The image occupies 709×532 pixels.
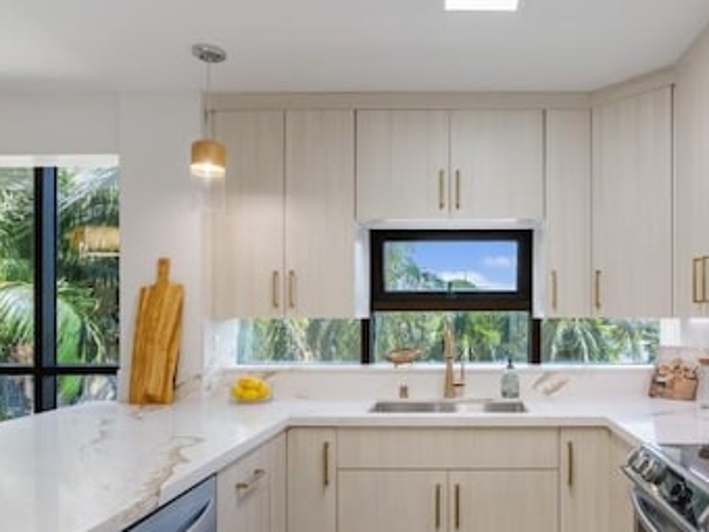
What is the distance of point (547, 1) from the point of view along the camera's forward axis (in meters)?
2.01

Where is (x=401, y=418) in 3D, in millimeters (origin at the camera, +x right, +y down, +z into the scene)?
(206, 632, 2397)

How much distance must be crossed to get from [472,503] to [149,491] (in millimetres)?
1376

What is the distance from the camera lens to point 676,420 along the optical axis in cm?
204

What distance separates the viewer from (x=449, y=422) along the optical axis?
2352mm

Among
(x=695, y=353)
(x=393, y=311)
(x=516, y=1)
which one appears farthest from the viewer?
(x=393, y=311)

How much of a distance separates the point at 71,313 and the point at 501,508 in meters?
2.89

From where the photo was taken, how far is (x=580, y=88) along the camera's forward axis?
108 inches

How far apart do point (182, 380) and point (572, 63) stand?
234 centimetres

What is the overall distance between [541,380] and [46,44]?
256cm

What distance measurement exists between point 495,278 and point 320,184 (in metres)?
1.02

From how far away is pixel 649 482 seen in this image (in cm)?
146

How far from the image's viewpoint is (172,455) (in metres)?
1.79

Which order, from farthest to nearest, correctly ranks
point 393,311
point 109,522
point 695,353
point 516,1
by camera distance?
point 393,311
point 695,353
point 516,1
point 109,522

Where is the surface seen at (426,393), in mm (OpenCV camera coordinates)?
(374, 642, 2899)

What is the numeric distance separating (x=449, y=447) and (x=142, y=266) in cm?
178

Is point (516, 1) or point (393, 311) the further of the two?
point (393, 311)

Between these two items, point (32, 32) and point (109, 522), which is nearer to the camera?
point (109, 522)

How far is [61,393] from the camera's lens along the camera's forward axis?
3894 mm

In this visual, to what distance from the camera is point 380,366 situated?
9.96 ft

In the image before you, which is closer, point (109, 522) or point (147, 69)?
point (109, 522)

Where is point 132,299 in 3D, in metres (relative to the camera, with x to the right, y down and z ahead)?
(-1.05, 0.18, 3.15)

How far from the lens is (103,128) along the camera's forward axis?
3.26 metres
